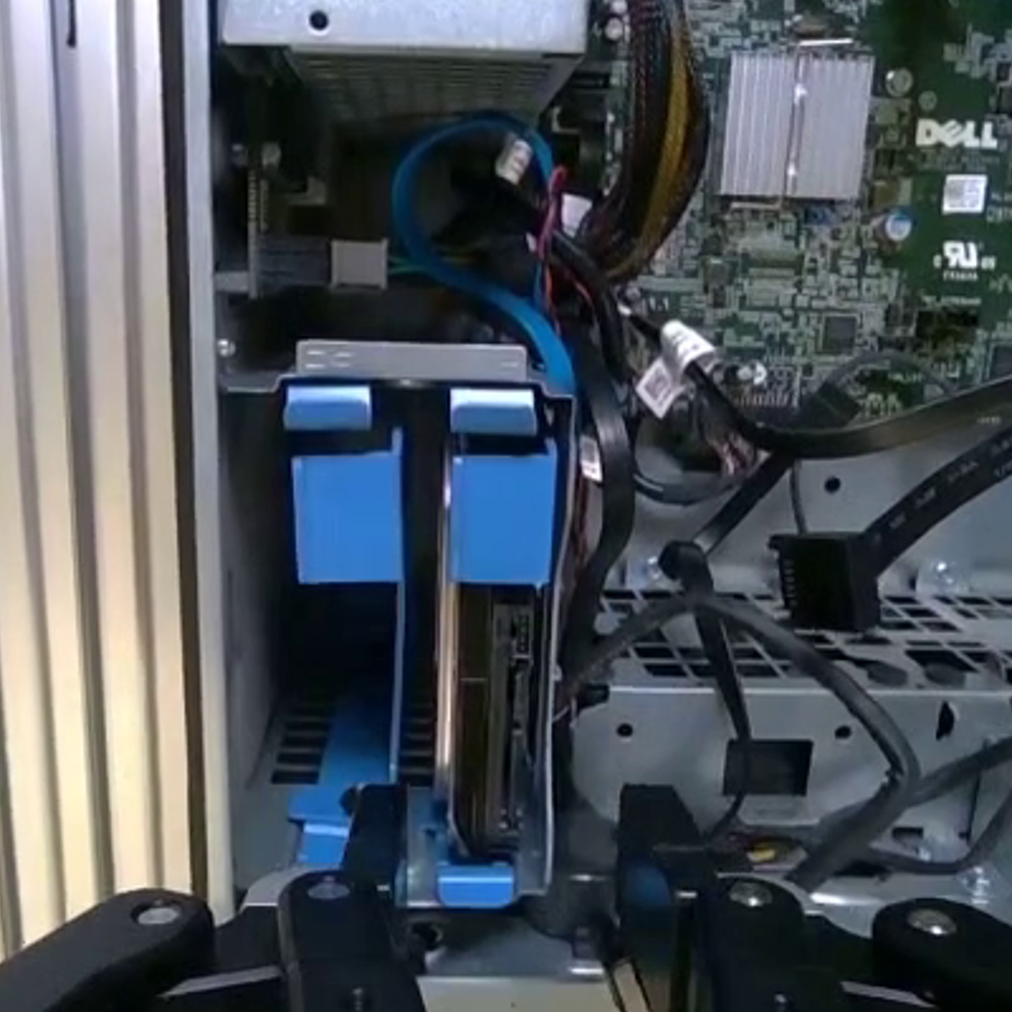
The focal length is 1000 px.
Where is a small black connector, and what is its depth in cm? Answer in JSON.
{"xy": [826, 573], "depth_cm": 14.3}
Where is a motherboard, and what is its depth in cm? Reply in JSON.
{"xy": [962, 218], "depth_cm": 31.8}
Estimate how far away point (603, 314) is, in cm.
24.9
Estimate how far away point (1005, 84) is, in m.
0.307
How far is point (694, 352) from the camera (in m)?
0.240
